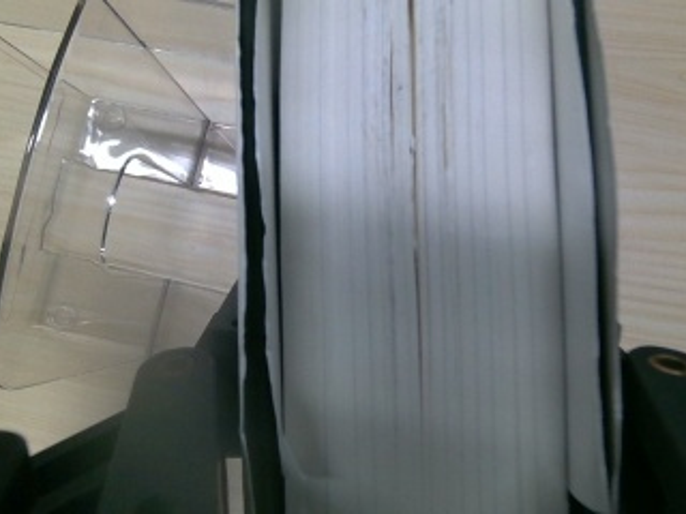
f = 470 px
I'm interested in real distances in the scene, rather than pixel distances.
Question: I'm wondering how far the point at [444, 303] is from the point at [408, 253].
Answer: 0.3 inches.

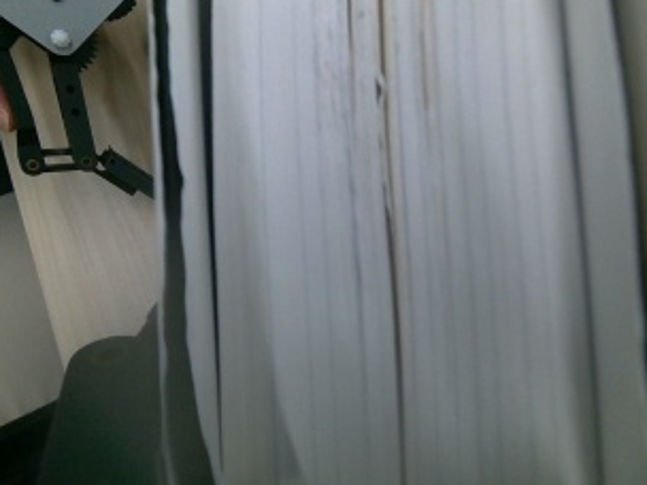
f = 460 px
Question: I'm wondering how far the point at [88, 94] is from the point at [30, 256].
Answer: 6.1 inches.

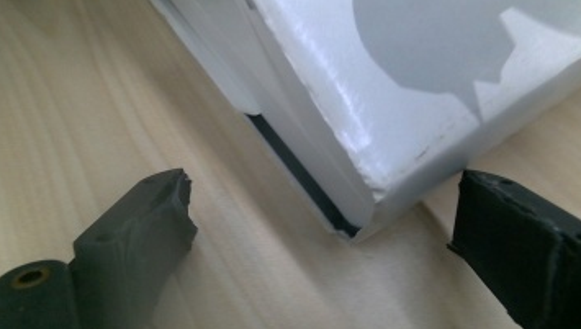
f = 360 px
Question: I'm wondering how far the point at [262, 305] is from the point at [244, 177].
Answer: 1.6 inches.

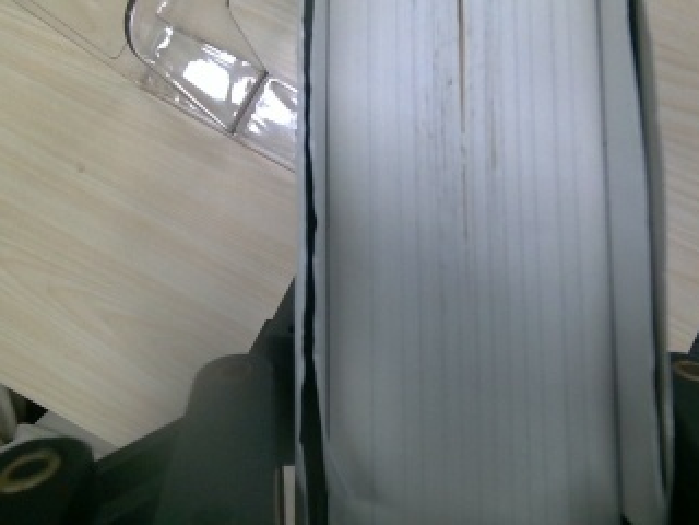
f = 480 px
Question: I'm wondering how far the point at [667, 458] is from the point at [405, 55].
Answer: 2.5 inches.

